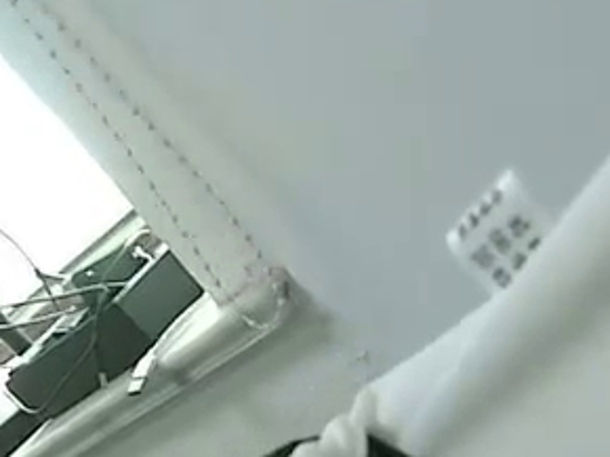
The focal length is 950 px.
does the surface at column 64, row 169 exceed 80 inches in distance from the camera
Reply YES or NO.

NO

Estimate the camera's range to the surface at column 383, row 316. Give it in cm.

64.5 centimeters

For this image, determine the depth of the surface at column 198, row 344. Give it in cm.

70.2 centimeters

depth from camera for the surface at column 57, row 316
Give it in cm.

87.5 centimeters

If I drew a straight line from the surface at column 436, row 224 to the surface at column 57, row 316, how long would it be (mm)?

417 millimeters

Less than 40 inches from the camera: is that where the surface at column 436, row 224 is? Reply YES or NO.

YES

